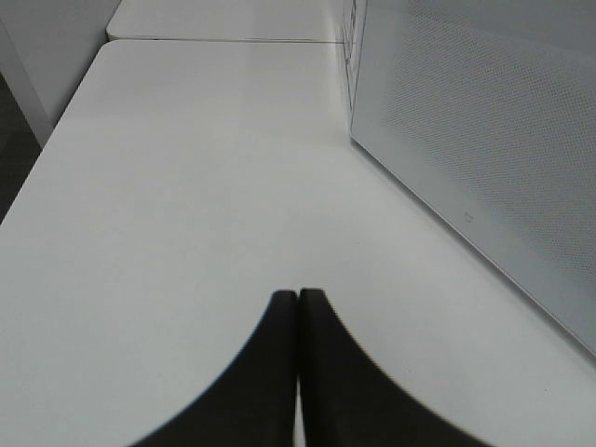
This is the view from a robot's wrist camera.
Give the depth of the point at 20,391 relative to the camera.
Depth: 346 mm.
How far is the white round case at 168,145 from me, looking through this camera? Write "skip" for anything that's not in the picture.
skip
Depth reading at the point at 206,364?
Looks like 362 mm.
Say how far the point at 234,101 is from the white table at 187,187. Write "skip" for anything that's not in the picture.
164 mm
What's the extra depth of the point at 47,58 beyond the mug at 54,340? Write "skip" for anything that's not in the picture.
skip
